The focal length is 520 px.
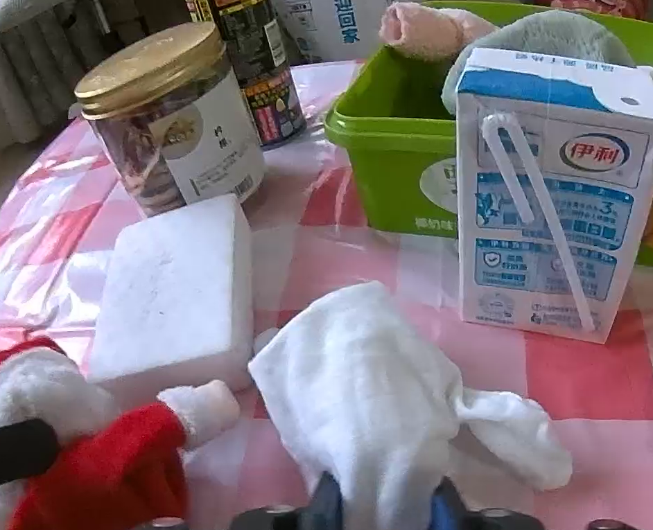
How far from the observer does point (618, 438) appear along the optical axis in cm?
15.3

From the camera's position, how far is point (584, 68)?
0.464ft

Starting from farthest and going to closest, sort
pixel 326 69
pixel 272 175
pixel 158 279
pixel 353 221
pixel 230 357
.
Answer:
pixel 326 69
pixel 272 175
pixel 353 221
pixel 158 279
pixel 230 357

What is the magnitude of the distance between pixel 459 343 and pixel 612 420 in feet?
0.219

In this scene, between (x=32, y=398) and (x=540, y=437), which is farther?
(x=32, y=398)

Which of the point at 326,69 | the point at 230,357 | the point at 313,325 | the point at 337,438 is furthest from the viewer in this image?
the point at 326,69

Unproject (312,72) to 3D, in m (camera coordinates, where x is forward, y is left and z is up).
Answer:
(0.422, 0.015, 0.166)

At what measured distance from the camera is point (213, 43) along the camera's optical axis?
0.237 meters

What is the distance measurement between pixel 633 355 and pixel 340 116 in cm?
15.4

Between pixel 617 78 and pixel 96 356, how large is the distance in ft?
0.715

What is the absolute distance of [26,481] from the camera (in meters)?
0.139

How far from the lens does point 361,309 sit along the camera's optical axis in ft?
0.475

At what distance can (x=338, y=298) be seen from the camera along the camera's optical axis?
148 millimetres

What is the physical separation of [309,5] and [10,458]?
3.410 feet

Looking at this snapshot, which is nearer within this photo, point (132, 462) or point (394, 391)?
point (394, 391)

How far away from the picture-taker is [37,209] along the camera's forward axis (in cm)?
38.5

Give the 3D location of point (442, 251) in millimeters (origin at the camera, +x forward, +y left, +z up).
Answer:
(236, -53, 7)

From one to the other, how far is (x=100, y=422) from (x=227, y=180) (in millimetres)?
149

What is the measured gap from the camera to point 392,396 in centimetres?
12.3

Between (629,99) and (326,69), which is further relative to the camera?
(326,69)

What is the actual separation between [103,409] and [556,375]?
0.542ft

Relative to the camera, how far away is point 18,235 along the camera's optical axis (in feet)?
1.198

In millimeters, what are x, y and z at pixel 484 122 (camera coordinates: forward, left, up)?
(140, -44, 42)
